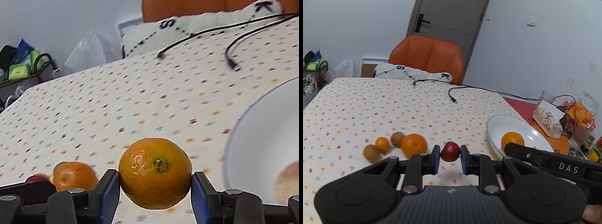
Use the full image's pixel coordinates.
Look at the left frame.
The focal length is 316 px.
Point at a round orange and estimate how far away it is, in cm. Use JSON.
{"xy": [155, 179], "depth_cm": 12.4}
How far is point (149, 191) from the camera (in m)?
0.124
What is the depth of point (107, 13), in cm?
177.6
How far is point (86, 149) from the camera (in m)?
0.354
